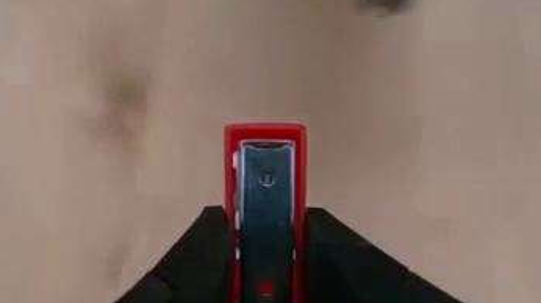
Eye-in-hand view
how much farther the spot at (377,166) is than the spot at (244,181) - 0.160 m
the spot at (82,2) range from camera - 0.292 m
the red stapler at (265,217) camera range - 0.098 m
